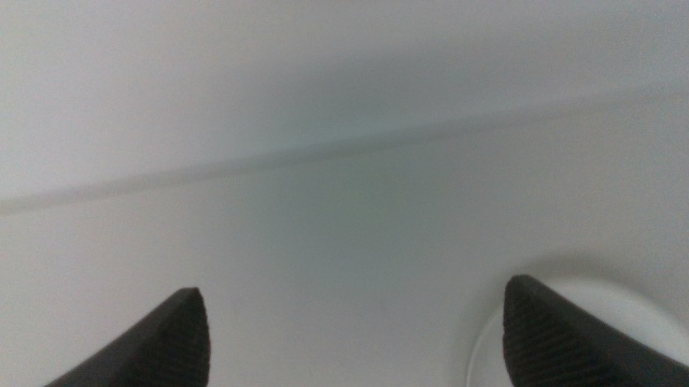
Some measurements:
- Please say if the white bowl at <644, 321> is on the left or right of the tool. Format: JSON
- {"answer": "right"}
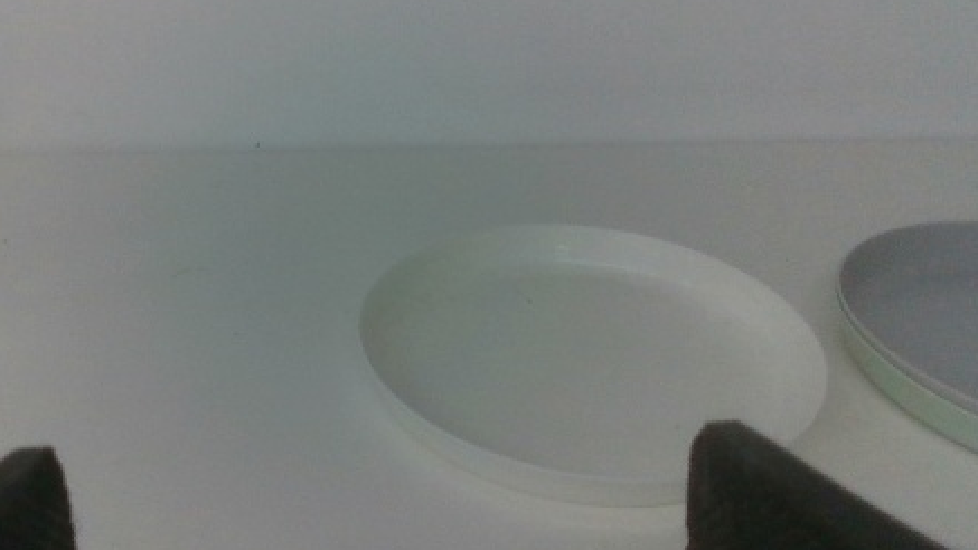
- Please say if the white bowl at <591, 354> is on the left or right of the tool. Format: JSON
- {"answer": "right"}
